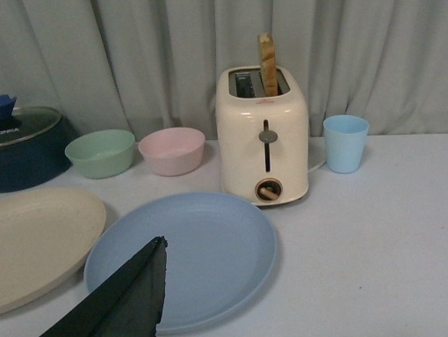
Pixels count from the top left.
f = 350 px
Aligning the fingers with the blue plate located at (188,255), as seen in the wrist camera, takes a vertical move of 258 mm down.
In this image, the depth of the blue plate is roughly 445 mm.
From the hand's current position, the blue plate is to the left.
